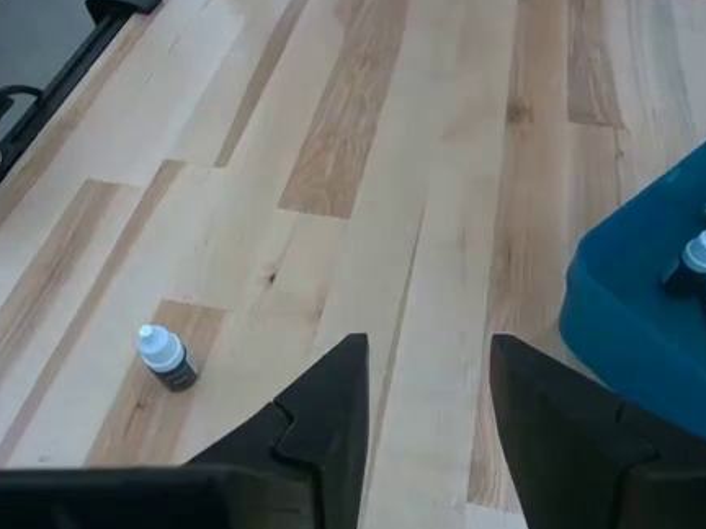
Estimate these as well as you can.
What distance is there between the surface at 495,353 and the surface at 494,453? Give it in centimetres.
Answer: 16.9 cm
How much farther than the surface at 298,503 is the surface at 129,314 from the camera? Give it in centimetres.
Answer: 24.5 cm
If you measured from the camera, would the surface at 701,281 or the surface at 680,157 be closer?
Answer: the surface at 701,281
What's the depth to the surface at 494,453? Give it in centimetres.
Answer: 24.7 cm
